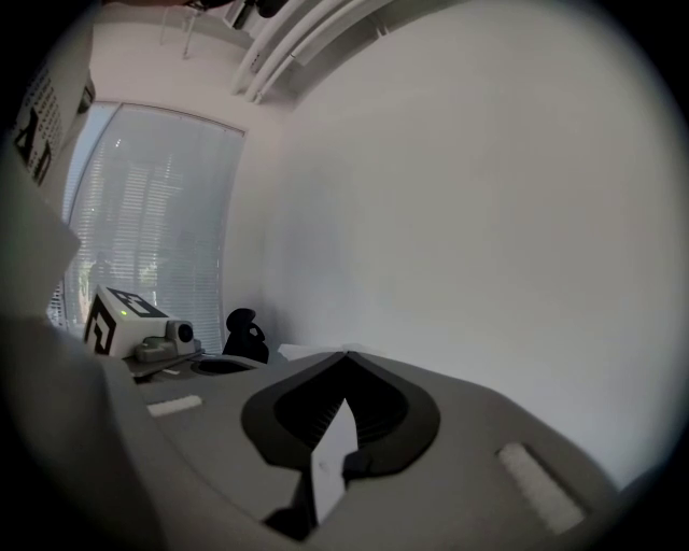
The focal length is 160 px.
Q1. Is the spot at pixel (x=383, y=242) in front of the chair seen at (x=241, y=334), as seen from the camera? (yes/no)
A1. yes

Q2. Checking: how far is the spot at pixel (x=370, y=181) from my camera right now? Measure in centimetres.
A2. 50.9 cm

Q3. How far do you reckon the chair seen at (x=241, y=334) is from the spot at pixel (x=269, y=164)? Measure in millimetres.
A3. 1334 mm

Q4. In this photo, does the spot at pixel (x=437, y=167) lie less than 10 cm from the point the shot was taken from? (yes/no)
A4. no

